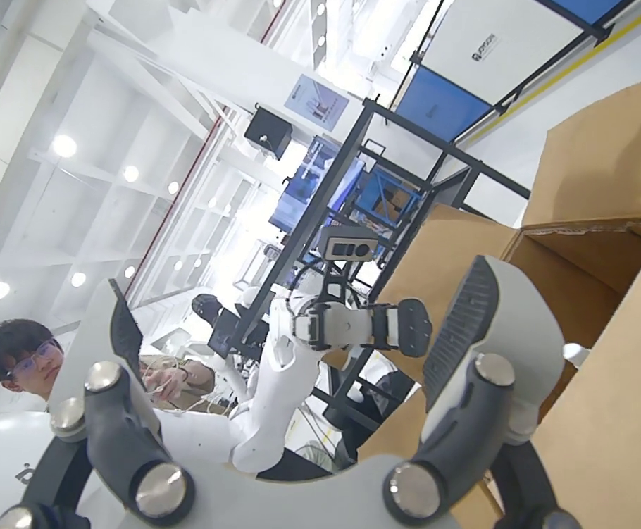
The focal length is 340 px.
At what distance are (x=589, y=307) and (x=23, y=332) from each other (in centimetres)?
130.6

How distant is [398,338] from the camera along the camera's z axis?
13.82 inches

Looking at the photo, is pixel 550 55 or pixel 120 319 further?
pixel 550 55

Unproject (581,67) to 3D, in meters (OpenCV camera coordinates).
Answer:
(1.782, -1.320, 2.216)

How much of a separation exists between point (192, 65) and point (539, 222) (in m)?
4.079

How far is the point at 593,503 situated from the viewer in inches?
7.22

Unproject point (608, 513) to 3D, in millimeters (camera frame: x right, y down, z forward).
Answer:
(147, 128, 172)

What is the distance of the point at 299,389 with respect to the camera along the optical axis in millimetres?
514

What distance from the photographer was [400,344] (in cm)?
34.9

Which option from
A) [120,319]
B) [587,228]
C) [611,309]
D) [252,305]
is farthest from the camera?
[252,305]

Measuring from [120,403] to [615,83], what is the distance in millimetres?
2526

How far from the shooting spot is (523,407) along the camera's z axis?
3.08 inches

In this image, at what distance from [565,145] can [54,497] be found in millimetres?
447

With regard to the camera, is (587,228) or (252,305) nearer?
(587,228)

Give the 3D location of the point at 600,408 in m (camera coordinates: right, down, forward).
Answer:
(0.170, 0.089, 0.210)

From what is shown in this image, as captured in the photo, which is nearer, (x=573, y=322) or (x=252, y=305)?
(x=573, y=322)

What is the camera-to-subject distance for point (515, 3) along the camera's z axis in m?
2.354

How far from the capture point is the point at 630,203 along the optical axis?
0.828 ft

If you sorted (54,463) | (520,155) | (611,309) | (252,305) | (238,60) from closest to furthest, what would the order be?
(54,463), (611,309), (252,305), (520,155), (238,60)

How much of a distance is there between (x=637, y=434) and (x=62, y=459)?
0.255 metres

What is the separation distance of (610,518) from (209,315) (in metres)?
1.897

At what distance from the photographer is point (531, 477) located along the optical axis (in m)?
0.075

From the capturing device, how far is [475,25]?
275.3cm
